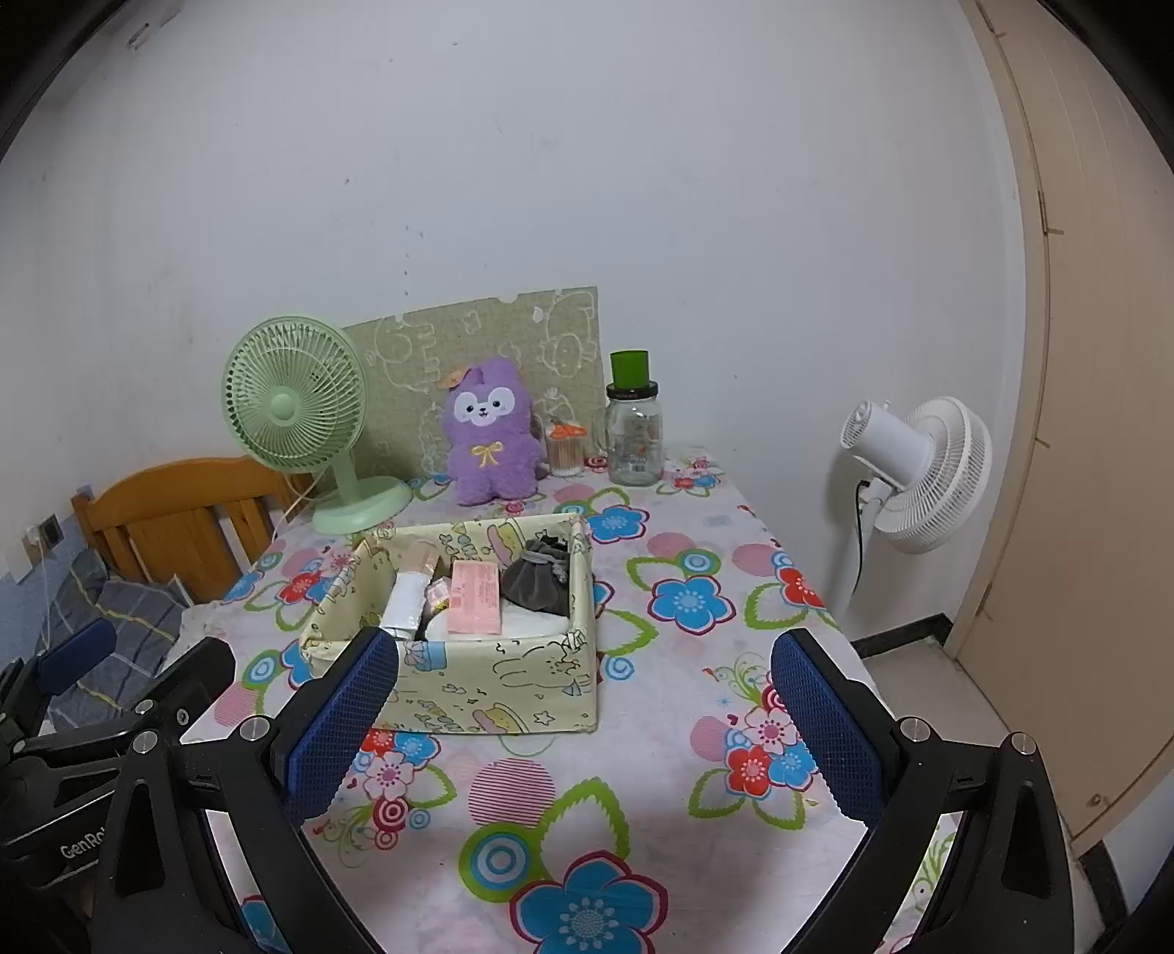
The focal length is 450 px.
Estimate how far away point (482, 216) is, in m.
0.583
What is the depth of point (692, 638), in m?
0.363
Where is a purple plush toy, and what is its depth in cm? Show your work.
Location: (491, 431)
Opposite edges: (445, 435), (531, 426)
Size in pixels = √((531 - 445)² + (435 - 426)²) = 86 px
Physical size ≈ 12.8 cm
Distance from the camera = focal length · physical size / size in pixels = 450 · 12.8 / 86 = 67.0 cm
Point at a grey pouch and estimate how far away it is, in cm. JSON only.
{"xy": [537, 579], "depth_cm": 34.5}
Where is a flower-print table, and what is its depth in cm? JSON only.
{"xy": [660, 733], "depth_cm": 28.3}
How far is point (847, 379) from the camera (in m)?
0.728
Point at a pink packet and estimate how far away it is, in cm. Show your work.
Location: (474, 599)
Opposite edges: (450, 598), (500, 598)
Size in pixels = 500 - 450 = 50 px
Physical size ≈ 3.8 cm
Distance from the camera = focal length · physical size / size in pixels = 450 · 3.8 / 50 = 34.2 cm
